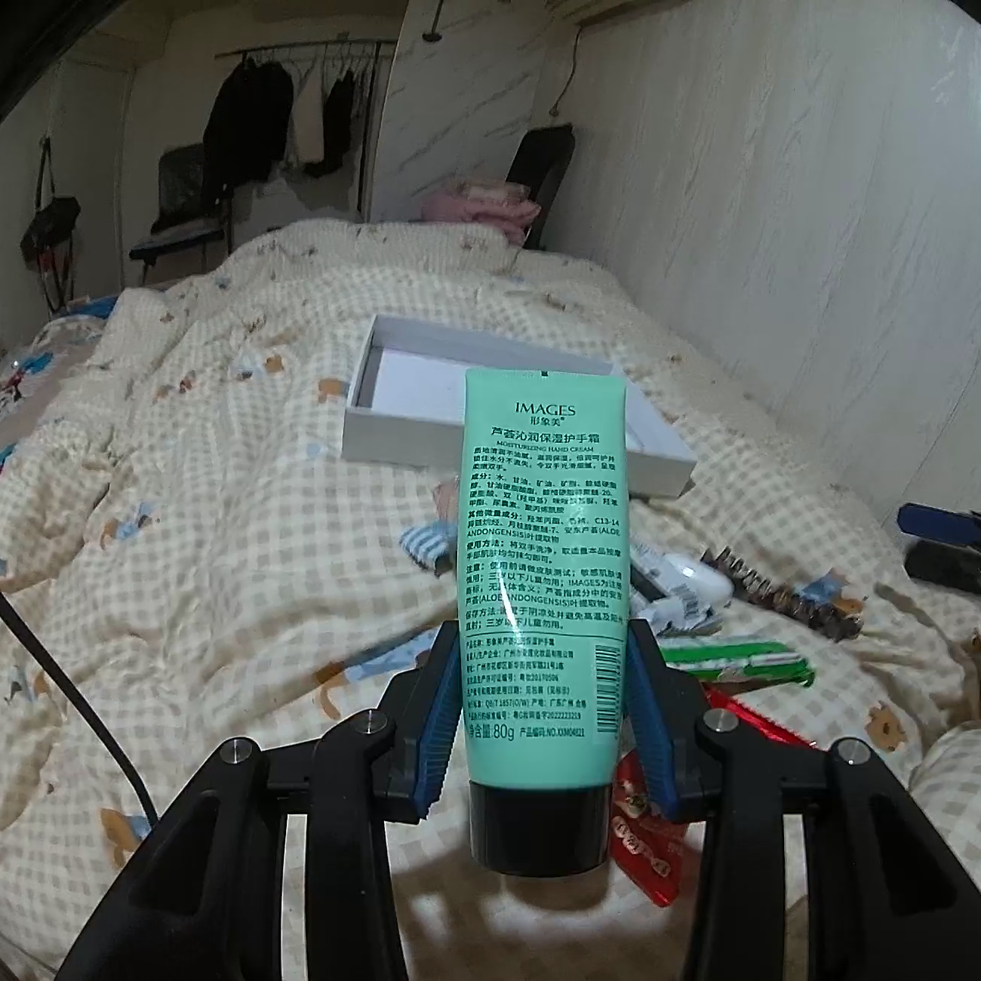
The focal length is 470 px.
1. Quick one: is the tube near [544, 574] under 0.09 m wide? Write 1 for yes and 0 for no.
1
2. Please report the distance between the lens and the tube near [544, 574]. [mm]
107
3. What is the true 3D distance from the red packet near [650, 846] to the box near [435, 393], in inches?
14.3
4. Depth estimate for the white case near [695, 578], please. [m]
0.245
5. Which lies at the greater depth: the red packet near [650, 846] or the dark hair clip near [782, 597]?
dark hair clip
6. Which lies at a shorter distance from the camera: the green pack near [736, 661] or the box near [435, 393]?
green pack
